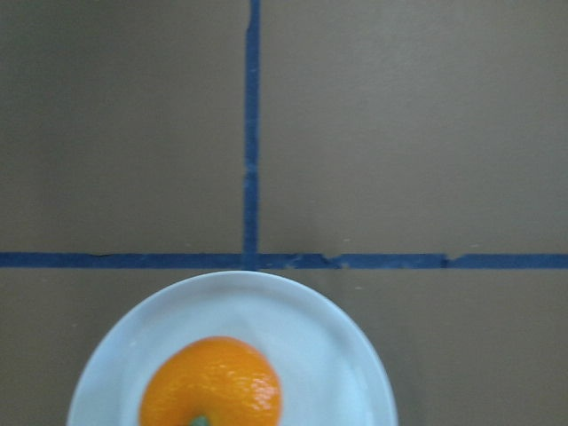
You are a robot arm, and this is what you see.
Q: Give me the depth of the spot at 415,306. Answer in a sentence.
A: The camera is separated from the spot at 415,306 by 26.4 centimeters.
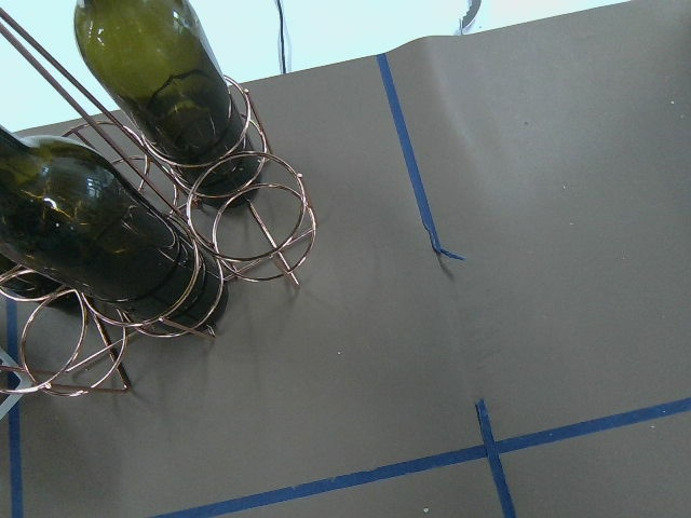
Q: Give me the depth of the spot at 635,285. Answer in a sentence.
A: The camera is separated from the spot at 635,285 by 44.5 centimeters.
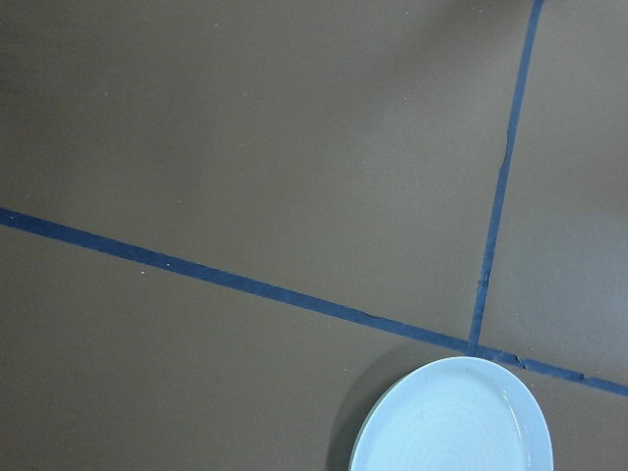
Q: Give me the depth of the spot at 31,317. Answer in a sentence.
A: The camera is separated from the spot at 31,317 by 27.9 centimeters.
